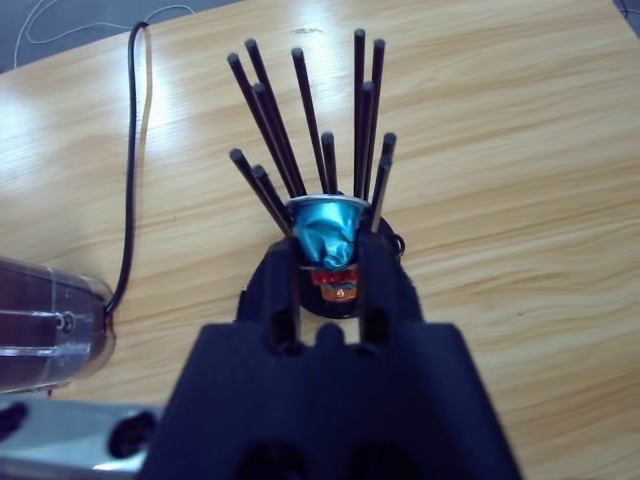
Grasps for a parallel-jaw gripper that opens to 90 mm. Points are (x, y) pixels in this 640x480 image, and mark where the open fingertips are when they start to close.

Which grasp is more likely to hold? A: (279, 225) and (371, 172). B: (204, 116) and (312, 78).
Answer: B

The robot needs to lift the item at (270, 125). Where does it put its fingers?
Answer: [[230, 134], [304, 110]]

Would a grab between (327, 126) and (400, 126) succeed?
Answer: Yes

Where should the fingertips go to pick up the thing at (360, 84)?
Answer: [[326, 121], [400, 123]]

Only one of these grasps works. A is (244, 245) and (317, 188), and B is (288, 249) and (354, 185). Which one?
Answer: A

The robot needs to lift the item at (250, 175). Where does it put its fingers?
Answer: [[245, 228], [302, 187]]

